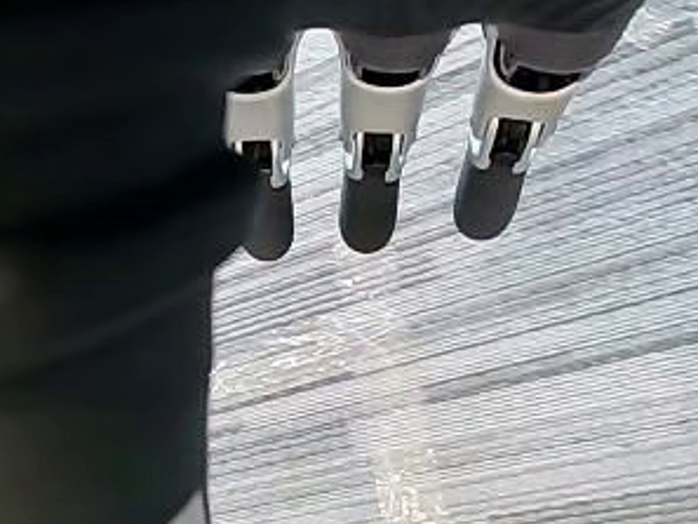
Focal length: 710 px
Let me know the depth of the surface at (262, 41).
6.6 cm.

Let me know the depth of the surface at (642, 113).
54.4 cm.

Let me know the depth of the surface at (306, 262).
61.5 cm.

